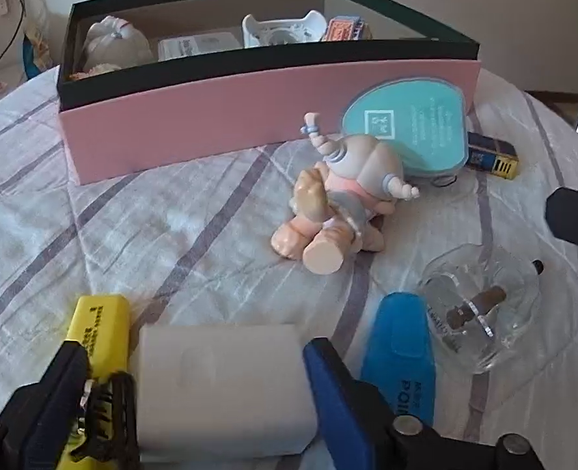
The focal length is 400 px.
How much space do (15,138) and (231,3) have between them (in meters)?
0.27

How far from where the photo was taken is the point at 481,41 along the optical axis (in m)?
1.80

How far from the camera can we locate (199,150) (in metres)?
0.21

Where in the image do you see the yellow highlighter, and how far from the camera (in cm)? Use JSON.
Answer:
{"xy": [103, 325], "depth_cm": 12.3}

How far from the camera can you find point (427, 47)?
23.1 cm

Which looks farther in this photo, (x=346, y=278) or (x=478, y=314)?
(x=346, y=278)

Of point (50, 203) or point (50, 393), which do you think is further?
point (50, 203)

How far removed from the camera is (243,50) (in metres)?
0.19

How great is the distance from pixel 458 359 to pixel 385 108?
12.9 cm

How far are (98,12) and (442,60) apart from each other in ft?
1.02

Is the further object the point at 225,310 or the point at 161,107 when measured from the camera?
the point at 161,107

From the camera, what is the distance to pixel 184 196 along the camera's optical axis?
0.623 ft

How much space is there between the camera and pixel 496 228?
7.61 inches

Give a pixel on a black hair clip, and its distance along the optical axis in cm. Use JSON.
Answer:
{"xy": [117, 441], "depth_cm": 8.8}

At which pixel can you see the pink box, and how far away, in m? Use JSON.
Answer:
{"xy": [267, 118], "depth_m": 0.219}

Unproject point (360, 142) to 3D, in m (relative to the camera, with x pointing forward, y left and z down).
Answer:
(0.175, -0.033, -0.041)

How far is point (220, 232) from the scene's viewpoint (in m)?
0.17

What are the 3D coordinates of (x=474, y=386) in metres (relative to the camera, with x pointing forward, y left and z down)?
(0.130, -0.072, 0.053)

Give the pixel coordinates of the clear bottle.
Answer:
[478,314]

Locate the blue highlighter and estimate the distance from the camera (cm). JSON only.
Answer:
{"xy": [401, 353], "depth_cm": 12.3}

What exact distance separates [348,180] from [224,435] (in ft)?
0.38

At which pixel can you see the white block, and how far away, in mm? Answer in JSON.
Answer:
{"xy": [224, 398], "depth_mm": 101}

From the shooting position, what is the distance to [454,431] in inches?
4.61
